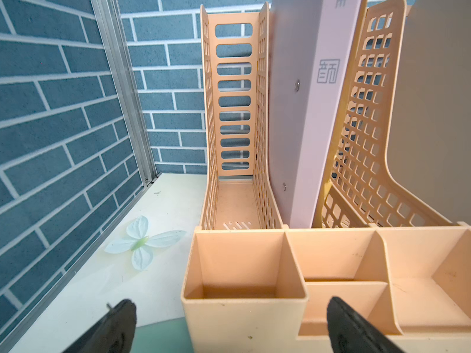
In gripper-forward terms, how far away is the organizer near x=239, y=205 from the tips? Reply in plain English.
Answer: The organizer near x=239, y=205 is 25.3 centimetres ahead.
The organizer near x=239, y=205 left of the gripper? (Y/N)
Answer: N
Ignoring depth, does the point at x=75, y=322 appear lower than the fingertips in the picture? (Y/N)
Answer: Y.
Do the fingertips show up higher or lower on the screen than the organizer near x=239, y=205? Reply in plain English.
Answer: The fingertips are lower in the photo.
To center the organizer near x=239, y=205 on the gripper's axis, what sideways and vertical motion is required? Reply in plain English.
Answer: Move the gripper 1.4 centimetres right and 11.6 centimetres down.
